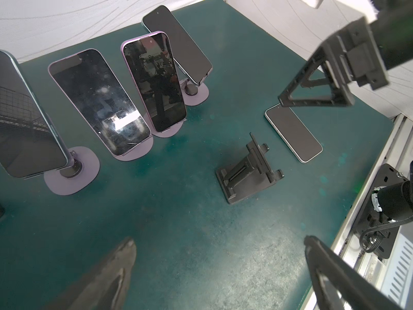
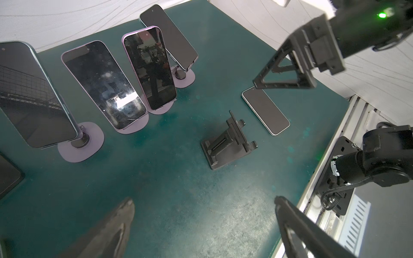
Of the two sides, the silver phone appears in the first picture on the right.
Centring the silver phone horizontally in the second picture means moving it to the left.
